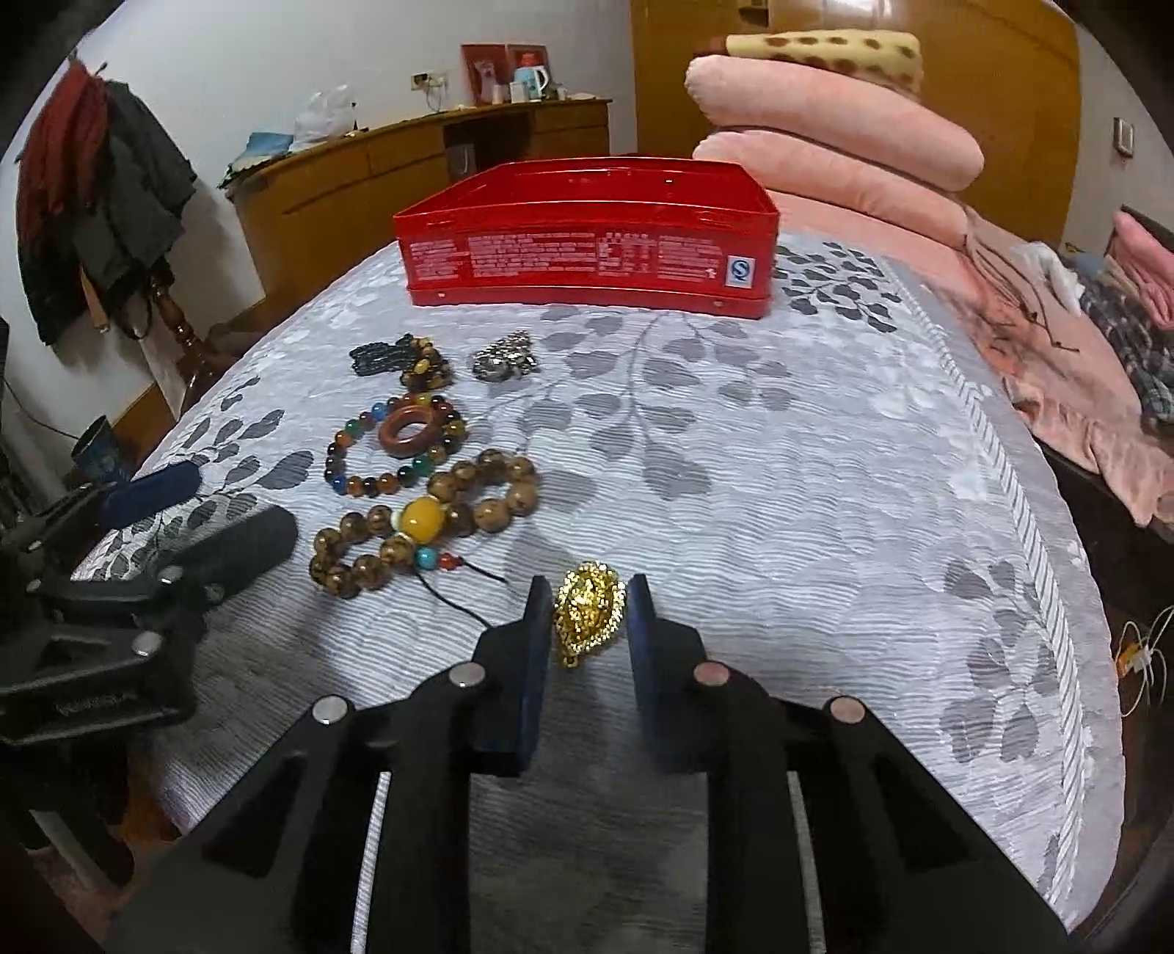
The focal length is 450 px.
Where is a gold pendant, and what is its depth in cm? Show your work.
Position in the image: (588, 604)
Edge pixels: (589, 561), (589, 652)
Span in pixels = 652 - 561 = 91 px
True span ≈ 2.6 cm
Depth = focal length * true span / span in pixels = 450 * 2.6 / 91 = 12.9 cm
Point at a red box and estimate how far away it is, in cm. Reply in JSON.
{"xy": [613, 230], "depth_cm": 22.5}
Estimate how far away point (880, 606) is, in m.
0.12
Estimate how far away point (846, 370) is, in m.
0.21
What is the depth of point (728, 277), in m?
0.23
